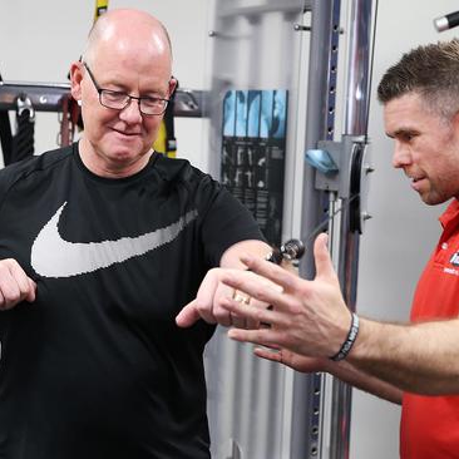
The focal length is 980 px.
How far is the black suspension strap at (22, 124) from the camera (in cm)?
267.4
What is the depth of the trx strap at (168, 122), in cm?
269.1
